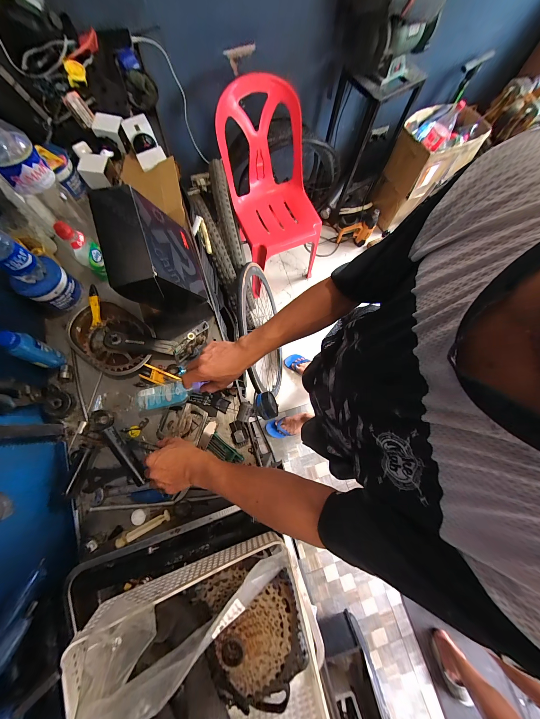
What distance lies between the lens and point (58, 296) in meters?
0.592

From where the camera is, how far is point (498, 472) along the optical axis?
17.7cm

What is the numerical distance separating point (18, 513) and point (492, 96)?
8.620 ft

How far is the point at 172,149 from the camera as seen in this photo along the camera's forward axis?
1.346m

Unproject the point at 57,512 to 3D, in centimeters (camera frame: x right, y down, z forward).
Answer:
(-42.5, 30.6, 49.2)

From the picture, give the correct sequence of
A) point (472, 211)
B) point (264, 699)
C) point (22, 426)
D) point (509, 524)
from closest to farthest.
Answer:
point (509, 524) → point (472, 211) → point (264, 699) → point (22, 426)

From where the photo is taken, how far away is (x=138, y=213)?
0.461m

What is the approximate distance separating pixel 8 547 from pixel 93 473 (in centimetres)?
16.0

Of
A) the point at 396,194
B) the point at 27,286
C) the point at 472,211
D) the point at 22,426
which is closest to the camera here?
the point at 472,211

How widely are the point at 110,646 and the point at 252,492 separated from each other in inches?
10.37

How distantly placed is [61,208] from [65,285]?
11.01 inches

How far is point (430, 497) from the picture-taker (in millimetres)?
225

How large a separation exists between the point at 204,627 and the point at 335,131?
1.990m

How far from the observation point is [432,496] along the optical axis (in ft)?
0.731

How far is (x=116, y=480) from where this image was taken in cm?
55.0

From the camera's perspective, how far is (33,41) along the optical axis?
2.456 feet

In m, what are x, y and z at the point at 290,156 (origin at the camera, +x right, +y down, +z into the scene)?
(0.109, -1.084, 1.309)

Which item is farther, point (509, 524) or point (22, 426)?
point (22, 426)

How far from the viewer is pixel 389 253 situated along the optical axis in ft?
1.071

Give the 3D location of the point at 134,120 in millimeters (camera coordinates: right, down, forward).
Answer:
(-389, -687, 704)

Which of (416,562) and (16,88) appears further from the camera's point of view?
(16,88)

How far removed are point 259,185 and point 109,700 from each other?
5.324 ft

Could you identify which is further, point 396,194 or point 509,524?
point 396,194
